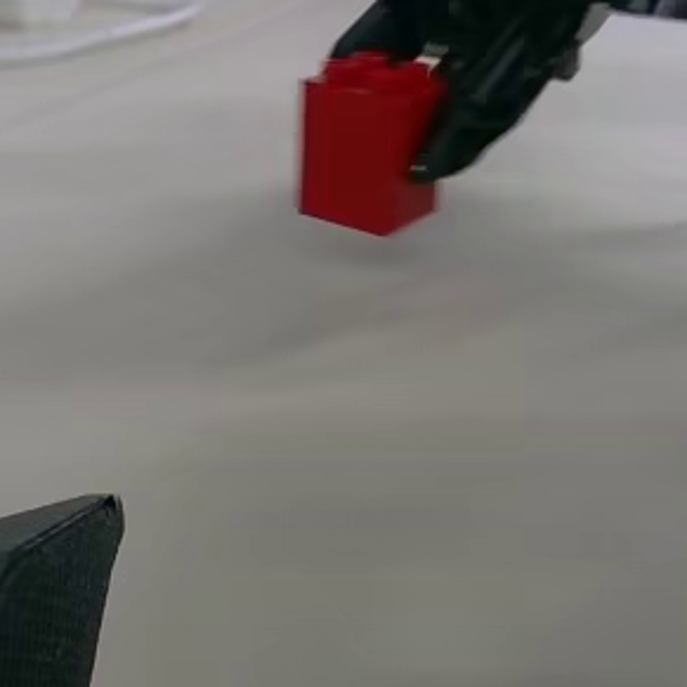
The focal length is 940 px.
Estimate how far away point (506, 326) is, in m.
0.28
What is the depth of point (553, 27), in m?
0.31
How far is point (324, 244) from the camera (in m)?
0.32
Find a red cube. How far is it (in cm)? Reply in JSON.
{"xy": [369, 107], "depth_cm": 30.6}
